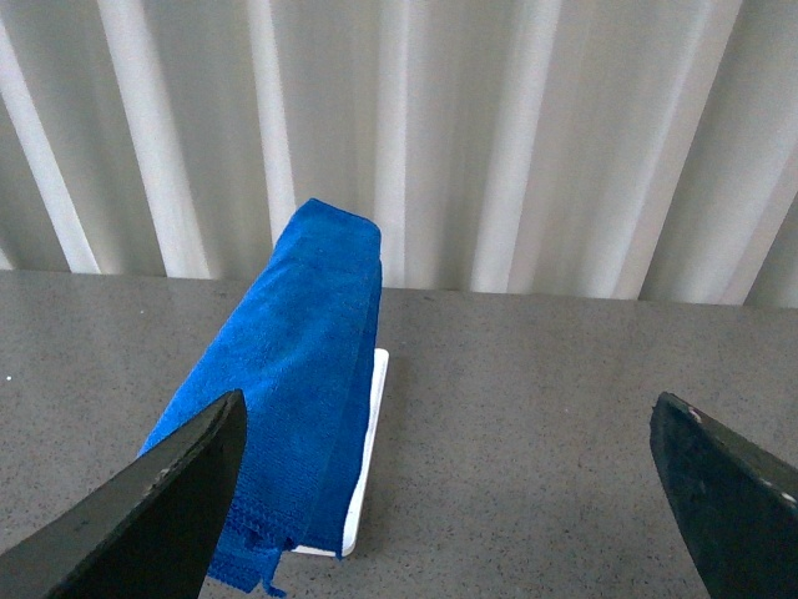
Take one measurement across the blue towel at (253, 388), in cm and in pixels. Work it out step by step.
Actual size ≈ 12.3 cm
Edge pixels: (190, 373), (368, 416)
Size in pixels = √((368 - 190)² + (416 - 373)²) = 183 px
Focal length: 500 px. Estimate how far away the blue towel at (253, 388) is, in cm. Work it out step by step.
Depth = focal length × actual size / size in pixels = 500 × 12.3 / 183 = 33.6 cm
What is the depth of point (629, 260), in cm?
67.5
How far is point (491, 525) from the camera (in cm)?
39.2
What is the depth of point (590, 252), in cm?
70.1
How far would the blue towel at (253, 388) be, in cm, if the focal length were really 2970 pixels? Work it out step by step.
Depth = focal length × actual size / size in pixels = 2970 × 12.3 / 183 = 199.6 cm
